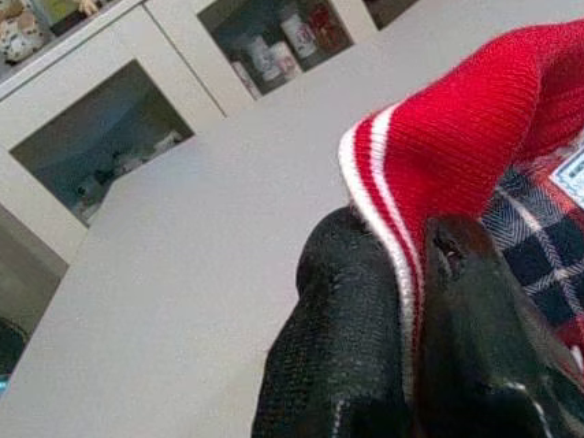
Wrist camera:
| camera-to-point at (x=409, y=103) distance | 9.3cm. |
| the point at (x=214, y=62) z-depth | 104.6cm. |
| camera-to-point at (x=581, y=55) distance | 12.9cm. |
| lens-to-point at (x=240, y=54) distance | 115.4cm. |
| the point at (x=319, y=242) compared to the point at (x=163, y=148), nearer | The point at (x=319, y=242). |
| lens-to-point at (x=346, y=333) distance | 6.2cm. |
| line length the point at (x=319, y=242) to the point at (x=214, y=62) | 102.2cm. |
